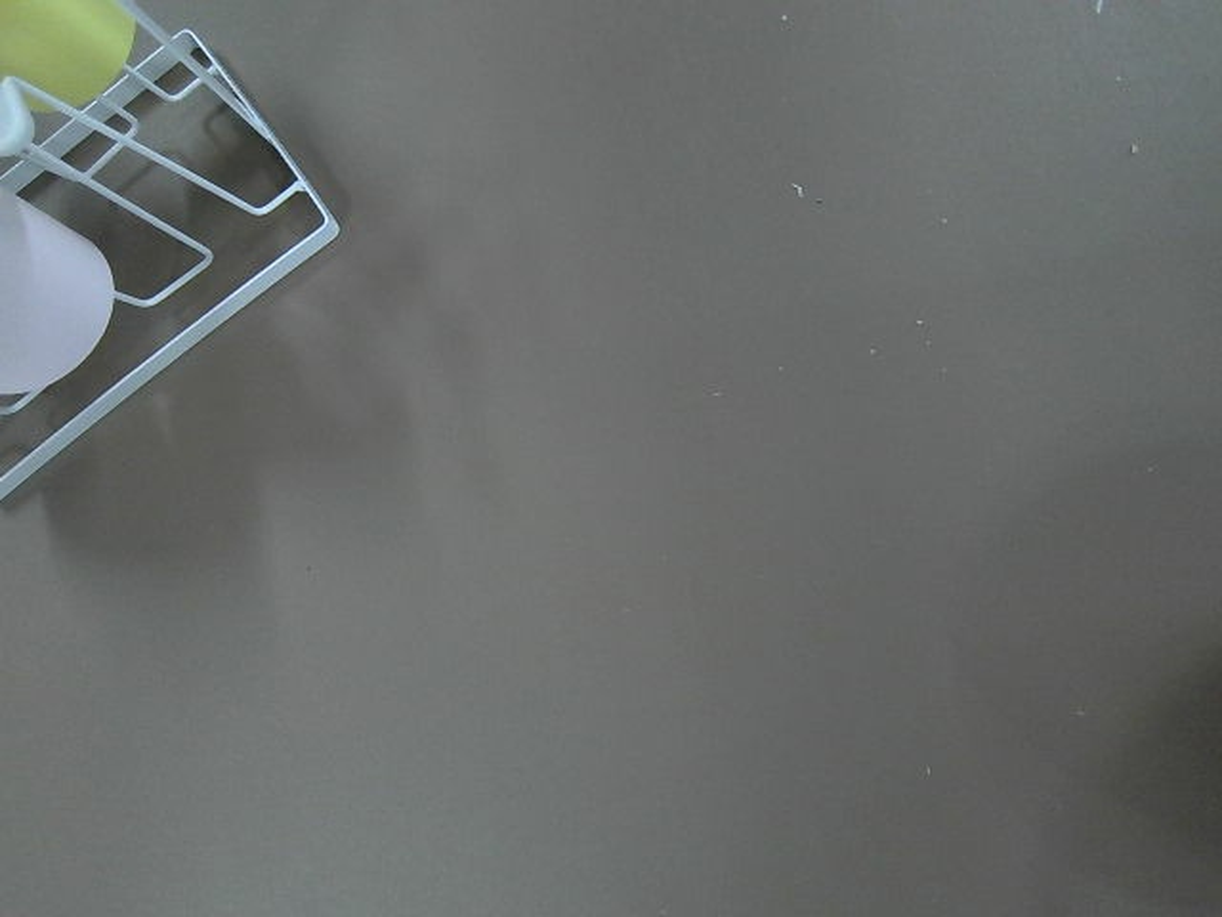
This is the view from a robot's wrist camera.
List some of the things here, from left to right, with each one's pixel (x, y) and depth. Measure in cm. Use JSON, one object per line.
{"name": "white cup", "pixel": [56, 285], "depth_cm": 33.8}
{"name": "yellow-green cup", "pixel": [73, 50], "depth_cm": 35.1}
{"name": "white wire rack", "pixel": [88, 138], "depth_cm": 45.5}

